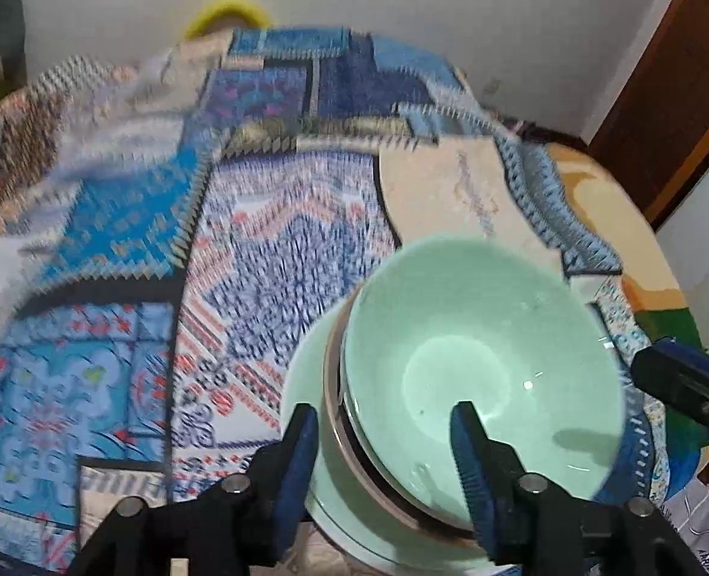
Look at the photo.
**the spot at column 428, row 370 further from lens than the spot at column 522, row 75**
Nope.

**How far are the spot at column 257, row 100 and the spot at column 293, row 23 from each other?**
0.99 m.

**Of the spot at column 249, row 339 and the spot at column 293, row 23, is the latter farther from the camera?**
Yep.

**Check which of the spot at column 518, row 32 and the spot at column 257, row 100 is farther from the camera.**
The spot at column 518, row 32.

